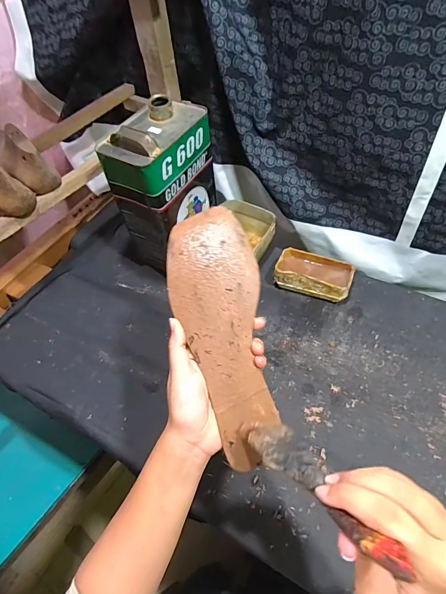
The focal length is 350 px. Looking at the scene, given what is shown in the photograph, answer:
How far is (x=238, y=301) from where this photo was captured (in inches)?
13.10

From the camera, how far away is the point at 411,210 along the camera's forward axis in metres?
0.69

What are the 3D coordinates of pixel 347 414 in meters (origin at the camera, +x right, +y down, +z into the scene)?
(0.172, 0.164, 0.489)

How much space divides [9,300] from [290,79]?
67.1 cm

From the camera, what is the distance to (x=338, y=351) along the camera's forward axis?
1.899 ft

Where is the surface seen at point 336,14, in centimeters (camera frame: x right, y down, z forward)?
(17.1, -42.6, 54.6)

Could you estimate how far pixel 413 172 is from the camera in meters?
0.64

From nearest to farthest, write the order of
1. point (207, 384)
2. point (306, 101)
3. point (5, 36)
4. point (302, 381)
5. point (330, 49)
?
point (207, 384) < point (302, 381) < point (330, 49) < point (306, 101) < point (5, 36)

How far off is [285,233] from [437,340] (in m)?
0.45

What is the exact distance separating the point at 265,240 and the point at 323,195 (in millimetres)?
230

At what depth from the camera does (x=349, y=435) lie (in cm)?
47.0

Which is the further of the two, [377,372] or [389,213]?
[389,213]

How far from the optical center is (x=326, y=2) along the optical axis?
0.55 m

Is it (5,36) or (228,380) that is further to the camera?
(5,36)

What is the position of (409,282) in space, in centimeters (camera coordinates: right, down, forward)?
(42.0, -3.2, 80.3)

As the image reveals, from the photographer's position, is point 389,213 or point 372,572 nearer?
point 372,572

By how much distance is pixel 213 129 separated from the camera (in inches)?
32.49

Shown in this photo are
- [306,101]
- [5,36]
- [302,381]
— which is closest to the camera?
[302,381]

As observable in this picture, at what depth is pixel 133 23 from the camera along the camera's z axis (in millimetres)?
728

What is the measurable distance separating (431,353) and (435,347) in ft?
0.04

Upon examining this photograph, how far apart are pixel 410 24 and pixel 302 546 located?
0.69 m

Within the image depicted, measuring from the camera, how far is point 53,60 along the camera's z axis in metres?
0.83

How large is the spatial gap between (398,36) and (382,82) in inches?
2.35
